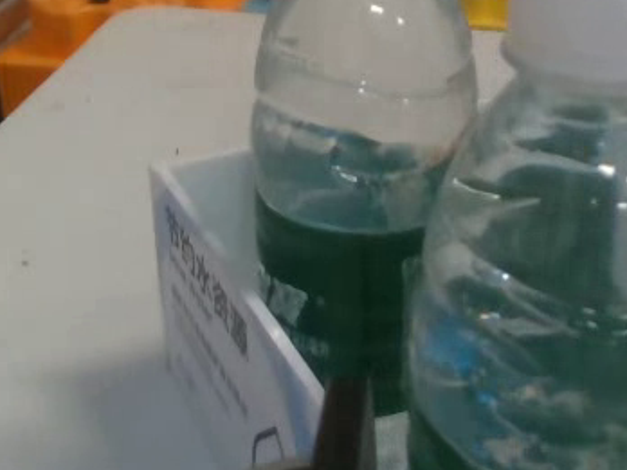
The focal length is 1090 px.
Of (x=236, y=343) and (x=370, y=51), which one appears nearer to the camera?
(x=370, y=51)

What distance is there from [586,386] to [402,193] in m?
0.088

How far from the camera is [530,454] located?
0.647 feet

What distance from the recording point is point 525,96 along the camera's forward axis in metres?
0.185

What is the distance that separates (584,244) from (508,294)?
0.016 meters

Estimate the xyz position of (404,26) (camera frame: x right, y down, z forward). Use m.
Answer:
(0.021, -0.048, 0.249)

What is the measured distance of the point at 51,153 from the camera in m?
0.513

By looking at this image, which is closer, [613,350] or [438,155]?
[613,350]

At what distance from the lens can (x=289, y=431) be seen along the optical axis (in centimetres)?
26.5

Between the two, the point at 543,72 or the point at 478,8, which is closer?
the point at 543,72

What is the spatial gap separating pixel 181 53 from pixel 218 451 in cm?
33.2

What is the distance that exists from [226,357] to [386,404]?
0.046 meters

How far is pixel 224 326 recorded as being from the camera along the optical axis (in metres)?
0.299

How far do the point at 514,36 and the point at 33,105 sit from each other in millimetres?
418

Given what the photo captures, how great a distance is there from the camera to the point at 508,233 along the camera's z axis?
0.620 feet

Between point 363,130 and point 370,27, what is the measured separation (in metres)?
0.024

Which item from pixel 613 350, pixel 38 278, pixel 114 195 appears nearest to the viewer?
pixel 613 350

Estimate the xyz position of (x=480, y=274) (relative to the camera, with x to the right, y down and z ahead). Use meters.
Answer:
(0.030, 0.007, 0.194)

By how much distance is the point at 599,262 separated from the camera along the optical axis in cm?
18.3

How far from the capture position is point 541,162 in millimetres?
184

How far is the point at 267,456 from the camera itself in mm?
286

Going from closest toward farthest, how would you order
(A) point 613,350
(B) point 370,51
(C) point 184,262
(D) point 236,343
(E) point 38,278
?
(A) point 613,350, (B) point 370,51, (D) point 236,343, (C) point 184,262, (E) point 38,278

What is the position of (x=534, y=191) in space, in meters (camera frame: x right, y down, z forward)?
(0.038, -0.007, 0.185)
